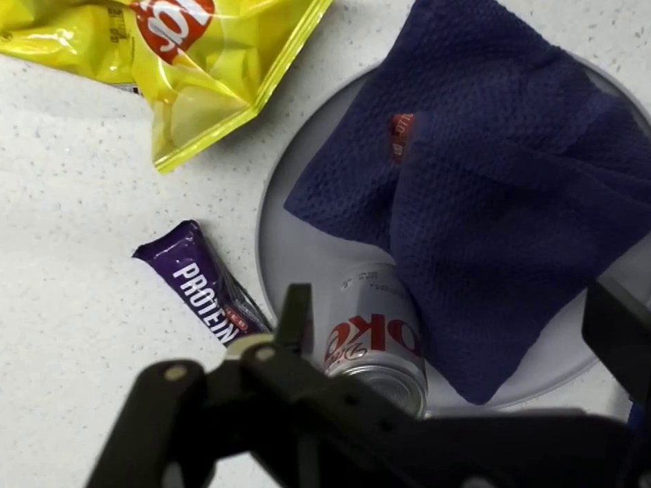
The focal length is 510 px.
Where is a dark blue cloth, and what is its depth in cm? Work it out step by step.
Position in the image: (526, 189)
Endpoints: (395, 259), (581, 69)
Span in pixels = √((581 − 395)² + (259 − 69)²) = 266 px
True span ≈ 14.6 cm
Distance = focal length × true span ÷ span in pixels = 510 × 14.6 ÷ 266 = 28.0 cm
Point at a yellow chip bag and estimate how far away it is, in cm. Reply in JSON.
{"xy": [202, 53], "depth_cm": 24.1}
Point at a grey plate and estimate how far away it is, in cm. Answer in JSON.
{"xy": [304, 255], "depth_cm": 33.6}
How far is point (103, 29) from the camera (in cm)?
25.9
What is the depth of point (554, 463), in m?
0.081
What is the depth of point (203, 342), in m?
0.376
